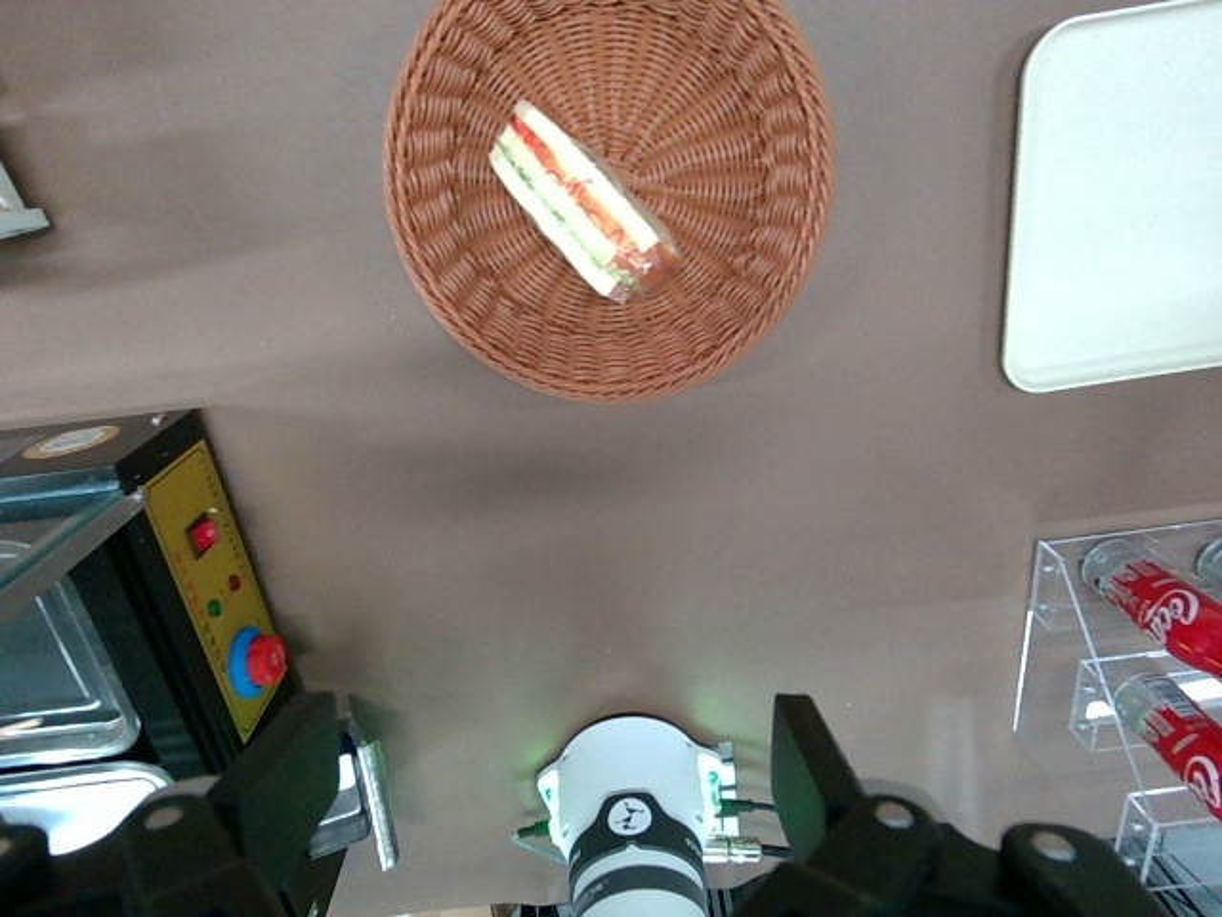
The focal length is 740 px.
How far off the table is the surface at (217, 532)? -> 0.046 m.
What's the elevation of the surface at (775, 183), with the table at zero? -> 0.023 m.
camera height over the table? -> 0.570 m.
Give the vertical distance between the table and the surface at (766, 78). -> 0.033 m.
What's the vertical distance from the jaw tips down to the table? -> 0.442 m.
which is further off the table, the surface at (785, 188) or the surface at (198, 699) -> The surface at (198, 699).
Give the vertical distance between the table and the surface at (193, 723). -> 0.134 m.
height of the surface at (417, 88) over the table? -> 0.057 m.
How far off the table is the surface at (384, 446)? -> 0.000 m.
